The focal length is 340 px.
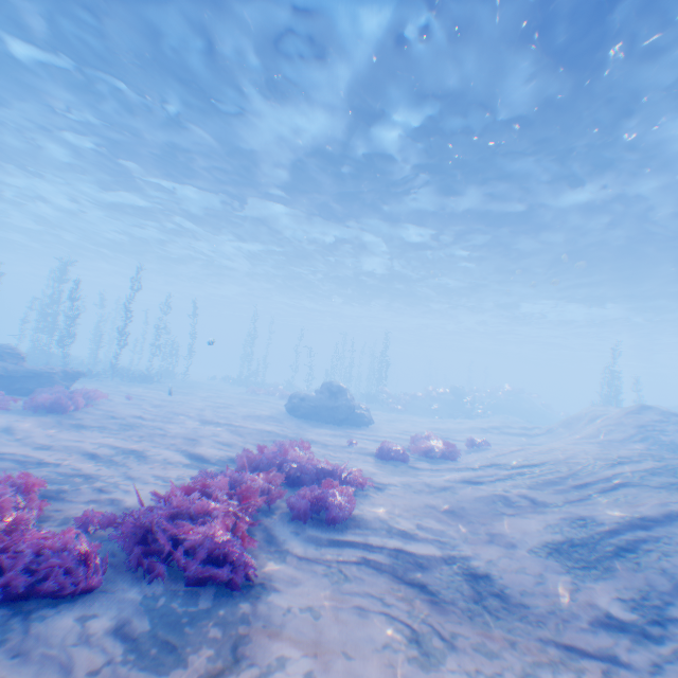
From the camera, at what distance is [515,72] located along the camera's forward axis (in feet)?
34.8

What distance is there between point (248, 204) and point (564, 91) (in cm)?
1740

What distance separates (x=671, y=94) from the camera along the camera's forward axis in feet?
34.6

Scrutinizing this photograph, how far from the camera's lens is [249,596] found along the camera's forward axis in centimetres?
377

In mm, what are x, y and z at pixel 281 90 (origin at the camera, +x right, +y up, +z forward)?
(-2154, 9269, 12648)

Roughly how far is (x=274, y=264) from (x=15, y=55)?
22.4m

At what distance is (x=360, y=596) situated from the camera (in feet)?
13.3

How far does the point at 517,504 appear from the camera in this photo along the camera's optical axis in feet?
22.4

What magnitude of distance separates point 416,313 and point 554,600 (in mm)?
43866

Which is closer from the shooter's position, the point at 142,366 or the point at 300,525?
the point at 300,525

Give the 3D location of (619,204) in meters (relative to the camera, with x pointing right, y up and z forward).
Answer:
(13.55, 6.48, 16.39)

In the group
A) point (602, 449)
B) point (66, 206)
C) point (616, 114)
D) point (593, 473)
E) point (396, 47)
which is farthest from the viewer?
point (66, 206)

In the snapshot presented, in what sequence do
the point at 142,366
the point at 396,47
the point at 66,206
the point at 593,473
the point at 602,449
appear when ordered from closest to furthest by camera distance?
the point at 593,473, the point at 602,449, the point at 396,47, the point at 66,206, the point at 142,366

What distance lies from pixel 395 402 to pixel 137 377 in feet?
71.5

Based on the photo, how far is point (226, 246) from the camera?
102 feet

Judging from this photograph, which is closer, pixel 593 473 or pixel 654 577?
pixel 654 577

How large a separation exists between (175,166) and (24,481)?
1893 cm

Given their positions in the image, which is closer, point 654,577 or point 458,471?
point 654,577

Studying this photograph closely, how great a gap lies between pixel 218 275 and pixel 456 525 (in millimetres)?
41975

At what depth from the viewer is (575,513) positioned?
6043 millimetres

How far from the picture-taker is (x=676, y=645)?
3.45m

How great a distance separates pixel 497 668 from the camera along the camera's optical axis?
328cm

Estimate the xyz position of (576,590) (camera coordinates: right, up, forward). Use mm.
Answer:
(3067, -3244, 4371)
